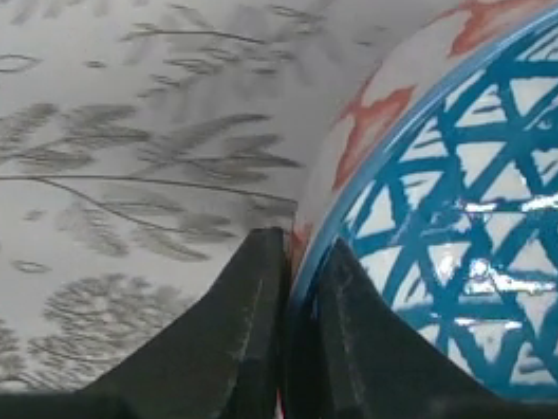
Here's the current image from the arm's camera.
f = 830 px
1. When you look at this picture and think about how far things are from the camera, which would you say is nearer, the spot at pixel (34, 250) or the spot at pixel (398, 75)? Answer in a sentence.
Of the spot at pixel (398, 75) and the spot at pixel (34, 250), the one nearer the lens is the spot at pixel (398, 75).
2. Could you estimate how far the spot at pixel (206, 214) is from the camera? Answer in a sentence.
The estimated depth of the spot at pixel (206, 214) from the camera is 186 mm.
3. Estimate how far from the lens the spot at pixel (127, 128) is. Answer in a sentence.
The spot at pixel (127, 128) lies at roughly 173 mm from the camera.
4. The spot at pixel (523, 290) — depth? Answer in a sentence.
Along the camera's viewing axis, the spot at pixel (523, 290) is 171 mm out.
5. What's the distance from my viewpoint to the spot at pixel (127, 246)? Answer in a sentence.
The depth at the spot at pixel (127, 246) is 184 mm.
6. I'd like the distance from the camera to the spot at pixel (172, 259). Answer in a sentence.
Measured from the camera, the spot at pixel (172, 259) is 188 mm away.
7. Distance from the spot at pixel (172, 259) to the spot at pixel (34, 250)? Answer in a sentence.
The straight-line distance between the spot at pixel (34, 250) and the spot at pixel (172, 259) is 30 mm.
